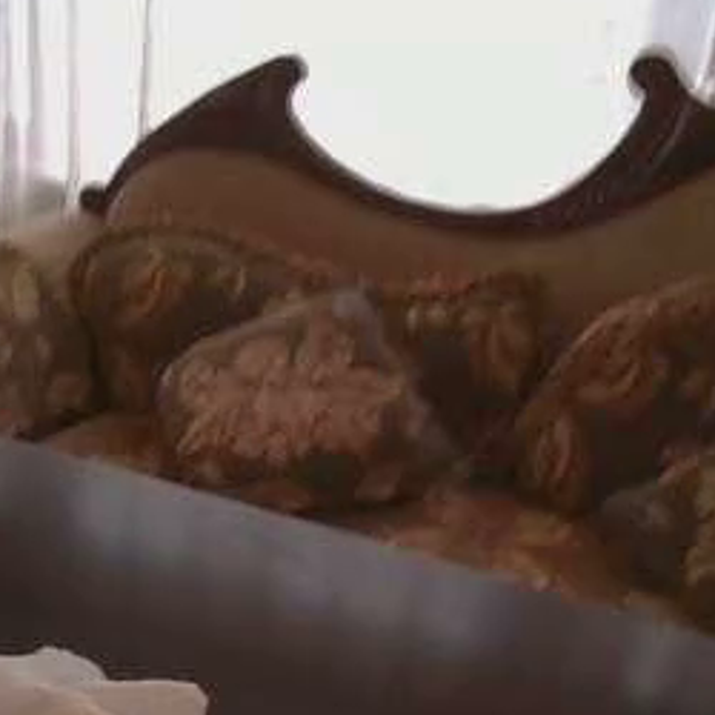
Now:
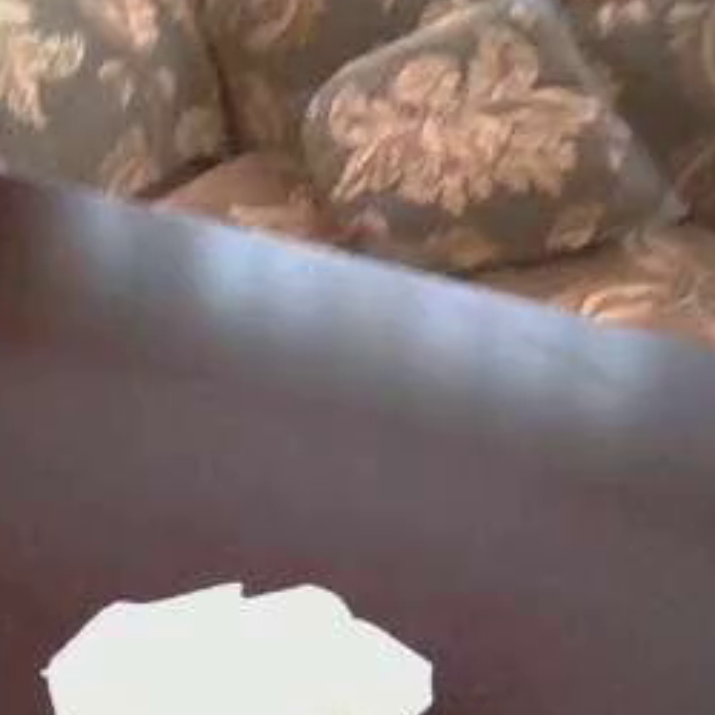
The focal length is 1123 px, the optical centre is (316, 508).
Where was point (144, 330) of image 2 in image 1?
out of view
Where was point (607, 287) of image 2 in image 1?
[405, 532]
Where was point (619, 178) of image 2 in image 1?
[417, 445]
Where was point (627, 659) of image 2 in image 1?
[256, 711]
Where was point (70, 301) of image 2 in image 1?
out of view
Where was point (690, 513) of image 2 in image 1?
[322, 633]
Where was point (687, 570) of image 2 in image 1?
[310, 665]
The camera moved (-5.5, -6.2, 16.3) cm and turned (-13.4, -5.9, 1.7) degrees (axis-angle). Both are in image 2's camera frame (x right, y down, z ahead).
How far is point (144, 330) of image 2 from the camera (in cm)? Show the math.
In image 1: out of view, so can't triangulate
Depth by eye ≈ 38.7 cm
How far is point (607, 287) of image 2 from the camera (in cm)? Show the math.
In image 1: (405, 532)
Lens distortion: small
Without the rotation = (405, 532) rotated by (13.4, 5.9, -1.7) degrees = (523, 259)
Parallax in x = 523 - 607 = -84 px
Pixels from centre = 523 - 316 = 207 px
Depth = (focal length * move right - pixels from centre * move ahead) / parallax = (1123 * (-5.5) - 207 * 16.3) / (-84) = (-6176.5 - 3374.1) / (-84) = -9550.6 / (-84) = 113.7 cm
